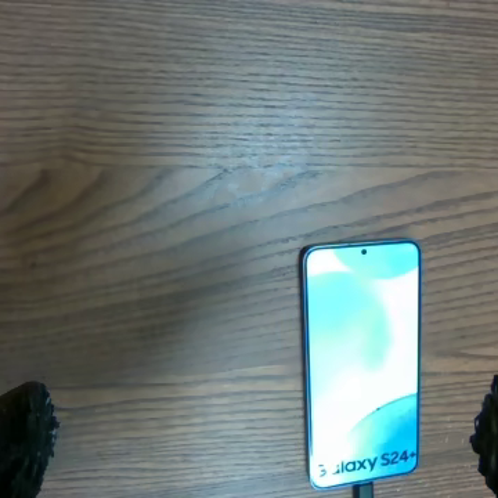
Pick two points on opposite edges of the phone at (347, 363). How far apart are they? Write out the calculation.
Real size: about 7.5 cm
Edge pixels: (305, 365), (419, 361)
Apparent size = sqrt((419 - 305)^2 + (365 - 361)^2) = 114 px
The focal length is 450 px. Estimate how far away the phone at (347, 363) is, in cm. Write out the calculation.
Distance from the camera = focal length * real size / apparent size = 450 * 7.5 / 114 = 29.6 cm
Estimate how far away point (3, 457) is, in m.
0.079
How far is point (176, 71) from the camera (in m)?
0.242
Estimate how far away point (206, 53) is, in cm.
24.4
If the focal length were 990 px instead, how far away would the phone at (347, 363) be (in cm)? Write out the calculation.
Distance from the camera = focal length * real size / apparent size = 990 * 7.5 / 114 = 65.1 cm
